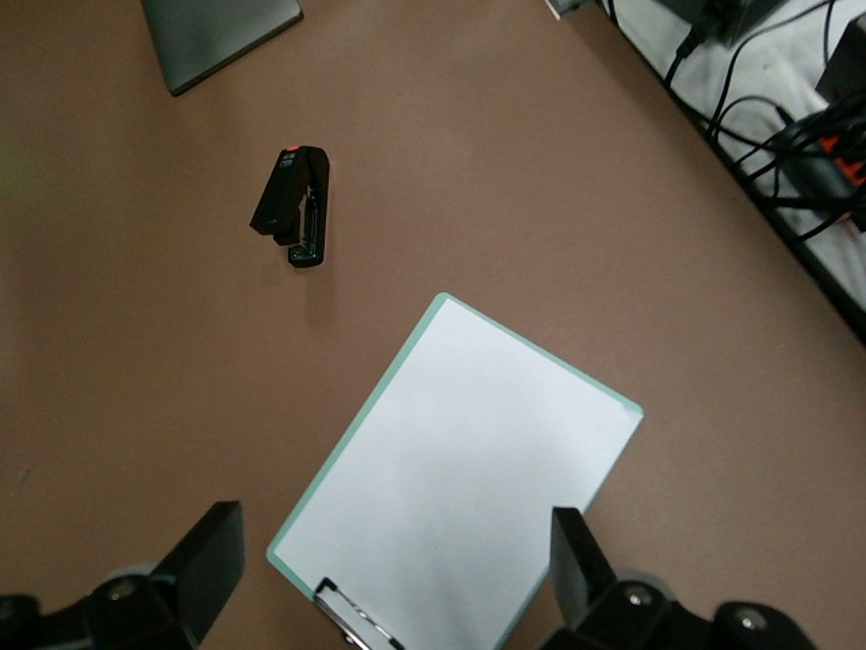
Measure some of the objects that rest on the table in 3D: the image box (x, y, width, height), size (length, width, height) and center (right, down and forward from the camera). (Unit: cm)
- black stapler: [250, 146, 80, 122]; [12.7, 3.7, 8.8]; [-14.2, -13.4, 55.1] cm

